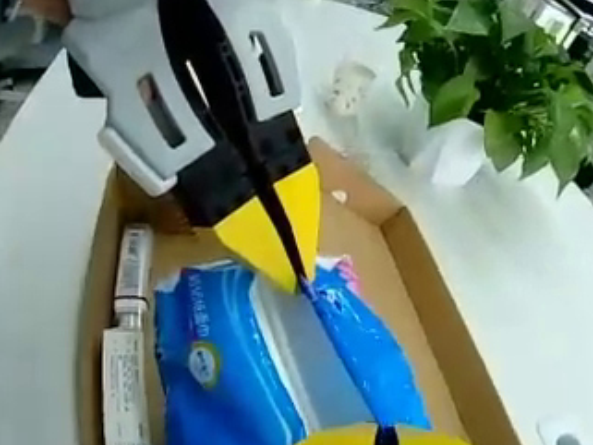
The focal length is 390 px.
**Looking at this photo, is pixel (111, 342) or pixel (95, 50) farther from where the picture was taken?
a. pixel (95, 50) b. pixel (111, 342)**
b.

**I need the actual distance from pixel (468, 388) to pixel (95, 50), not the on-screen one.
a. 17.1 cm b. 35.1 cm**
b.

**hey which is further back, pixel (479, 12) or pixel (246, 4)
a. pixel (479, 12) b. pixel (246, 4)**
a.

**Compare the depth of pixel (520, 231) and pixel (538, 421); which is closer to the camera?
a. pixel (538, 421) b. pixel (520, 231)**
a.

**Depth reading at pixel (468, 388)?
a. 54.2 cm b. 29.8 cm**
b.

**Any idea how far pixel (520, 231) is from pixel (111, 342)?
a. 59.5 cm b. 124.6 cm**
a.

